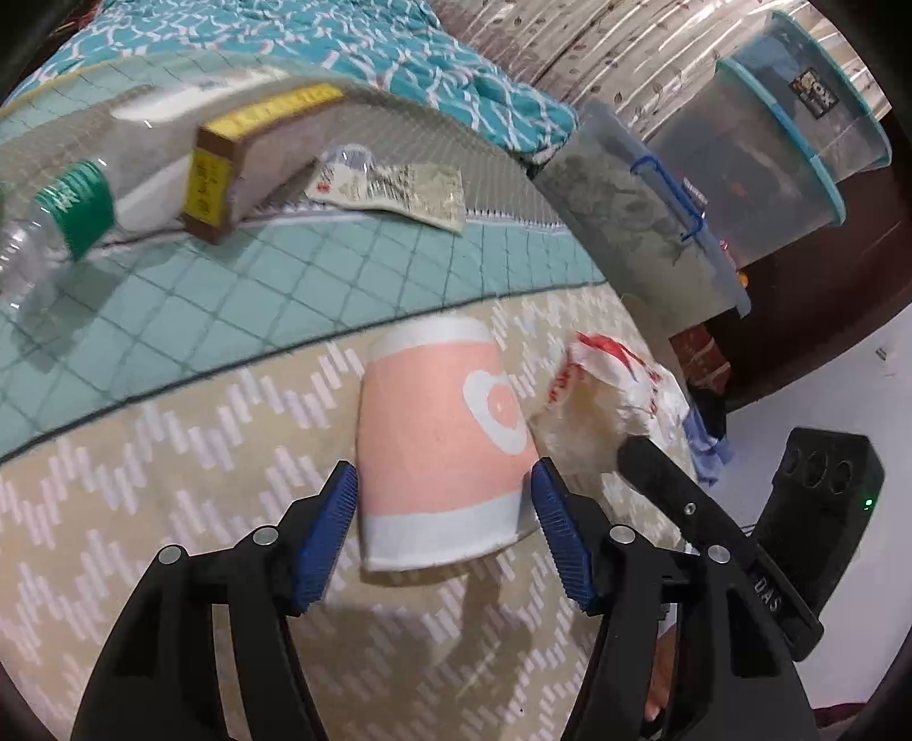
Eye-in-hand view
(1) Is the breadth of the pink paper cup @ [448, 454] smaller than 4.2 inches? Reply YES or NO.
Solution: YES
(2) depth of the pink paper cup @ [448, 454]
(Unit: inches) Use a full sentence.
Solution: The estimated depth of the pink paper cup @ [448, 454] from the camera is 4.2 inches.
